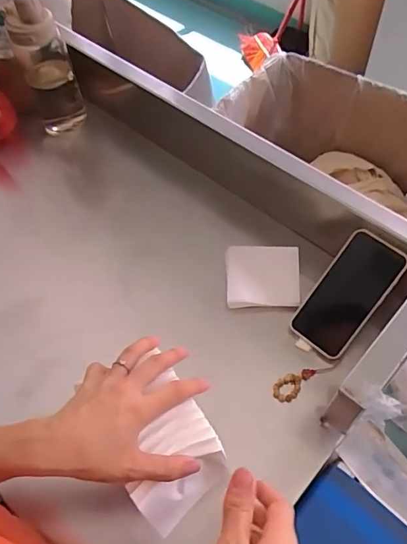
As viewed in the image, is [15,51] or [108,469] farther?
[15,51]

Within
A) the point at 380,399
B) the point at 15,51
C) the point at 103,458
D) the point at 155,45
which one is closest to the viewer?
the point at 103,458

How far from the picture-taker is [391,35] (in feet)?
5.42

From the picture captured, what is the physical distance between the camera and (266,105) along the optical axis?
43.15 inches

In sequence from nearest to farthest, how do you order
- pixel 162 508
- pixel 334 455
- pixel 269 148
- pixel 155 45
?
pixel 162 508 → pixel 334 455 → pixel 269 148 → pixel 155 45

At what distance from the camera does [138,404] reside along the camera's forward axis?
41.5 centimetres

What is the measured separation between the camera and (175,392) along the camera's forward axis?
444 mm

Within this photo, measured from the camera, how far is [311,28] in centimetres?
186.7

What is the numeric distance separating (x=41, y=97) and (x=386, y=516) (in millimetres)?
786

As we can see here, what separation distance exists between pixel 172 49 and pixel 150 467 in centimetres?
131.7

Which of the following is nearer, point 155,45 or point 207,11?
point 155,45

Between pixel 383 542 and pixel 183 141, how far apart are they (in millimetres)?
599

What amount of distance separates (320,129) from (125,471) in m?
0.92

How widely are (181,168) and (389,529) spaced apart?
59.7 cm

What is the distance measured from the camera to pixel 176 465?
420 millimetres

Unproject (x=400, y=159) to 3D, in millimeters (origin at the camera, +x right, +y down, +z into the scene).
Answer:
(434, -248, 1023)

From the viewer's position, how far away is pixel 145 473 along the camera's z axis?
1.335 feet

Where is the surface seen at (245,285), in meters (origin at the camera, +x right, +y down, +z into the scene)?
(0.056, 0.018, 0.619)

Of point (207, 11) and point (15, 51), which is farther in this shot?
point (207, 11)

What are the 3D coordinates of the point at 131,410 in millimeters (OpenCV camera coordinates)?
(-63, 121, 406)

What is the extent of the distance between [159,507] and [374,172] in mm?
889

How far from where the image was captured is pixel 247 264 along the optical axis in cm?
63.5

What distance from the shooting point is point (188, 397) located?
0.45 m
